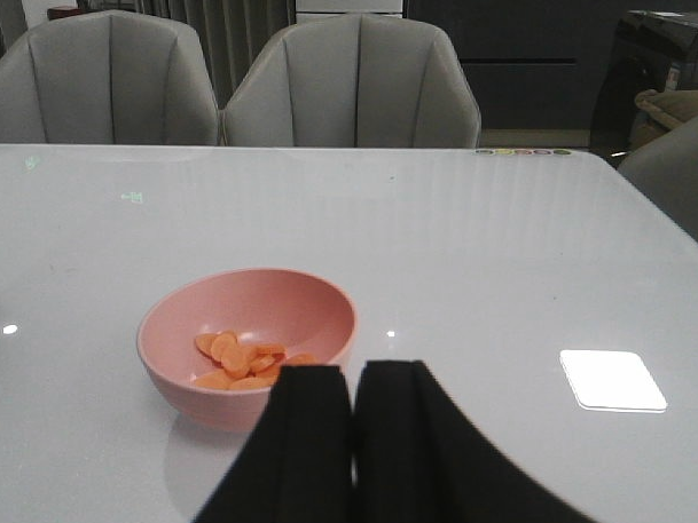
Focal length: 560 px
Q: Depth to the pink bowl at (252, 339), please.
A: 40.0 centimetres.
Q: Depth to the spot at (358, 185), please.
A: 69.6 centimetres.
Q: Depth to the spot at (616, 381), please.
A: 37.7 centimetres.
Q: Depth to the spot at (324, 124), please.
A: 105.8 centimetres.
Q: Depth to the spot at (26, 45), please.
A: 104.5 centimetres.
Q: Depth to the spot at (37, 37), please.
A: 104.8 centimetres.
